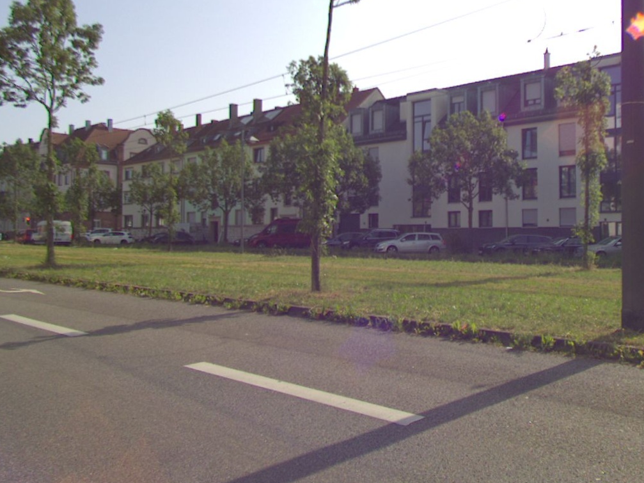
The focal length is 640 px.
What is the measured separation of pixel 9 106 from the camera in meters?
20.2

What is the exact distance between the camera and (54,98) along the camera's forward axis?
21577mm

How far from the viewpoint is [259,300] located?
38.8 feet

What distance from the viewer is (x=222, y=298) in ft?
40.6

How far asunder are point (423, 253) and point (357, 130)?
70.7ft

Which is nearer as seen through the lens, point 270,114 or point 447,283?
point 447,283

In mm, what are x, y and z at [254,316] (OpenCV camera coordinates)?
(-1077, 1190, 10811)

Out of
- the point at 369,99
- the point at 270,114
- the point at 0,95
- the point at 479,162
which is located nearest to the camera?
the point at 0,95

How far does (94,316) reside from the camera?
37.4 feet

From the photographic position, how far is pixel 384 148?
54017mm

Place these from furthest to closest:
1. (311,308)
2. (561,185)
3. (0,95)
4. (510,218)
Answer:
(510,218)
(561,185)
(0,95)
(311,308)

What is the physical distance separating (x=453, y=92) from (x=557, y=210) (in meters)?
17.4

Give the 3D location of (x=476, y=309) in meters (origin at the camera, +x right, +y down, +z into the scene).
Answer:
(2.41, 1.03, 9.70)

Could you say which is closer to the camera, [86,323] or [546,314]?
[546,314]

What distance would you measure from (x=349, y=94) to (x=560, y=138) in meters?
20.0

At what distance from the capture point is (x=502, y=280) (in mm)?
16711

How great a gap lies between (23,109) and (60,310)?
1009cm

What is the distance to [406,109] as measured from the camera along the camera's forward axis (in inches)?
2043

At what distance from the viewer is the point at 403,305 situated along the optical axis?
10.6m

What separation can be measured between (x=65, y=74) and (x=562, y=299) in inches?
635

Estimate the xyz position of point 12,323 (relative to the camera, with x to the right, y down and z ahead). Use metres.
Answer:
(-4.84, 1.24, 10.86)

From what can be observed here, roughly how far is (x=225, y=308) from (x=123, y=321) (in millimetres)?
1734

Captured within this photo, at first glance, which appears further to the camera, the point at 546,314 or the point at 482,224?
the point at 482,224
